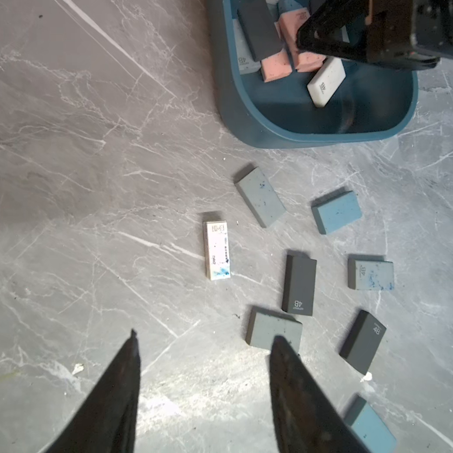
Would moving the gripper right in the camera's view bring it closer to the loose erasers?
Yes.
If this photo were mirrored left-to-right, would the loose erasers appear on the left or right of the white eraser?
Left.
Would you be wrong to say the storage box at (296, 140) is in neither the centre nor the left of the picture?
No.
